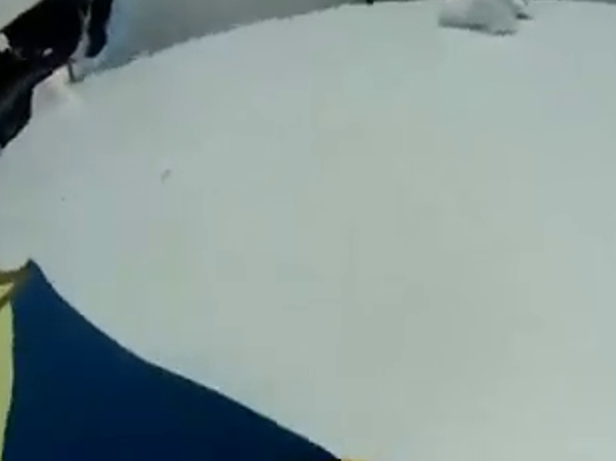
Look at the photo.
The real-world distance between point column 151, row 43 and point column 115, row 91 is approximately 195.8 centimetres.
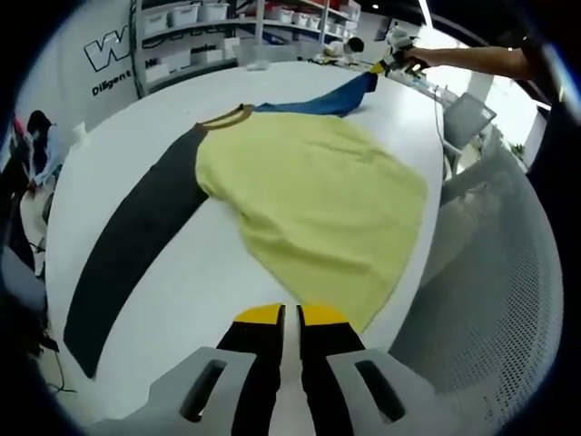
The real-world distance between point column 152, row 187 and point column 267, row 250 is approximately 19.9 centimetres.
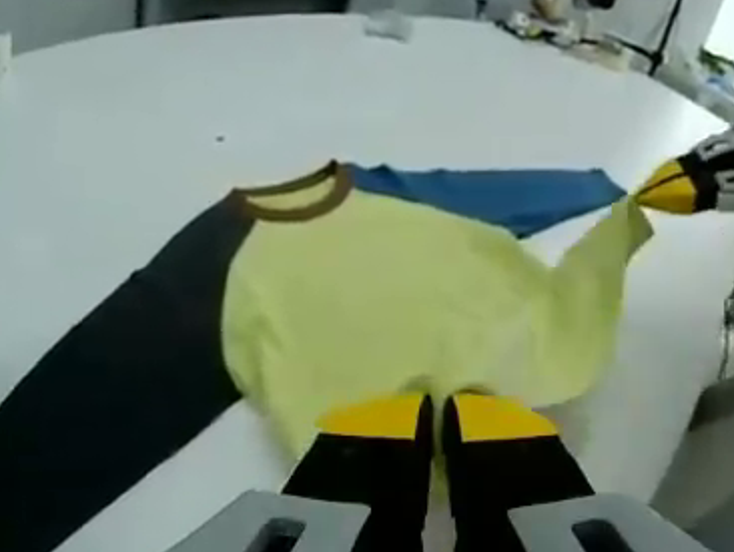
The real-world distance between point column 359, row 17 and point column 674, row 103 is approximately 121.2 centimetres.
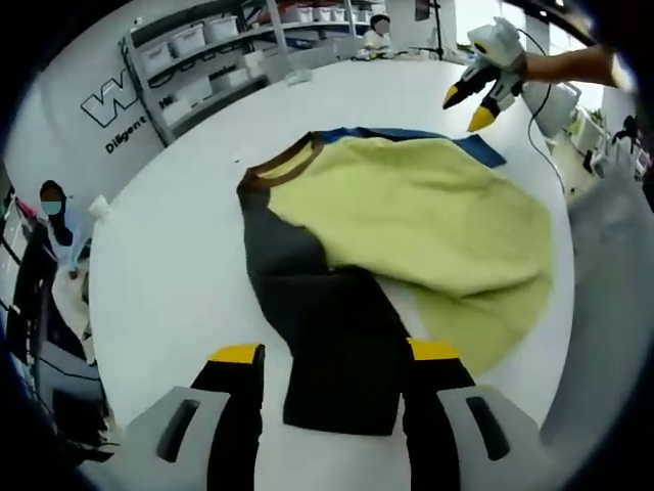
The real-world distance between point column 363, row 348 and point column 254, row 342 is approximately 9.7 centimetres.
